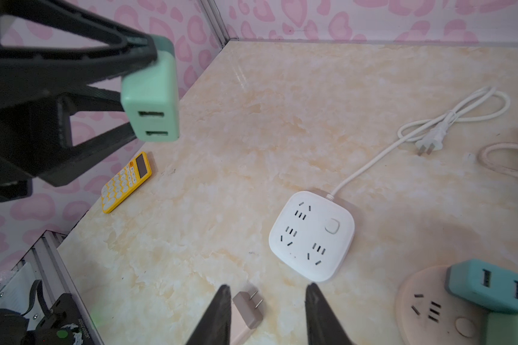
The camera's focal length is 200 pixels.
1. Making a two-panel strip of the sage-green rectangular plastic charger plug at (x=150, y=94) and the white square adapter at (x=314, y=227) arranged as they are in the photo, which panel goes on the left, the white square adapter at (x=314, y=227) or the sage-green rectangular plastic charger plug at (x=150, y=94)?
the sage-green rectangular plastic charger plug
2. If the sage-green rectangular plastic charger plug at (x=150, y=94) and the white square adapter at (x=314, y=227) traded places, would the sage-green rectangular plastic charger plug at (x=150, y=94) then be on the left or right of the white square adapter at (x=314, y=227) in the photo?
right
